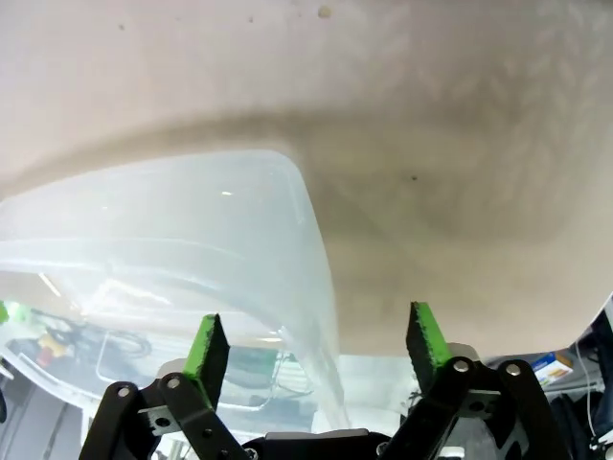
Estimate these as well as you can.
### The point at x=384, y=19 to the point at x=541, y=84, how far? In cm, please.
7.4 centimetres

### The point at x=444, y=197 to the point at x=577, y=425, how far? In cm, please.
241.5 centimetres

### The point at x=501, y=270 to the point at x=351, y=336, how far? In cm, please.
12.5 centimetres

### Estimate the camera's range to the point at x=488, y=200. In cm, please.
16.3 centimetres

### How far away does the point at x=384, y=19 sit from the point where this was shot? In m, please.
0.114 metres

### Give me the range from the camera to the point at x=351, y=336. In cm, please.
26.4 centimetres

